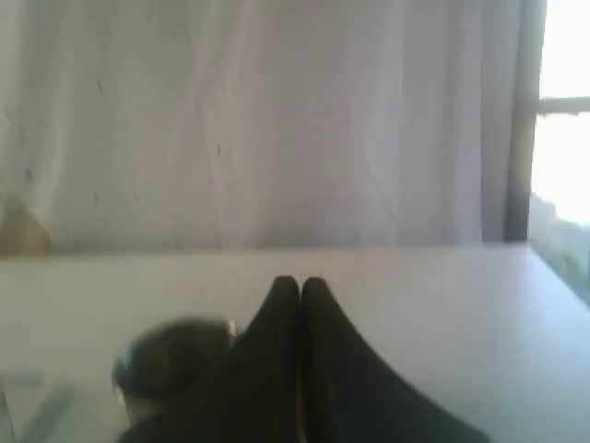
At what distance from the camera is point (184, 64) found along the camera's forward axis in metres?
0.754

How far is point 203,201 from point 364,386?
77.7cm

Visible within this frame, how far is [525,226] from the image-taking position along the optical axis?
0.756m

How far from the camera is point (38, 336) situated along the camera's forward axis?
567 mm

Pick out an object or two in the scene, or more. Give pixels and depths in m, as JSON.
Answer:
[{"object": "steel tumbler", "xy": [171, 355], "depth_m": 0.378}]

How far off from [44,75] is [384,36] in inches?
22.76

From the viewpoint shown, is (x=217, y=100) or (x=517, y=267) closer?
(x=517, y=267)

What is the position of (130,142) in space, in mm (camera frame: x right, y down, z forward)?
(-290, -104, 810)

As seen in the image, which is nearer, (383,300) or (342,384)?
(342,384)

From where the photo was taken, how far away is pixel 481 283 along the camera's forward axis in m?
0.589

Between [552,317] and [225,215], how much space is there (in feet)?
1.746

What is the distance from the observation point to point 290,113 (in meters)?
0.755

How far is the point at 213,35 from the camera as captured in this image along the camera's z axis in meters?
0.733

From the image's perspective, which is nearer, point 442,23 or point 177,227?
point 442,23

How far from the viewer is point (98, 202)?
2.810 feet

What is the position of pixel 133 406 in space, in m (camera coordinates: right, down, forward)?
(-0.109, 0.139, 0.311)

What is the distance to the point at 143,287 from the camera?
0.665m

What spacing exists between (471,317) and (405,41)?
41.6cm
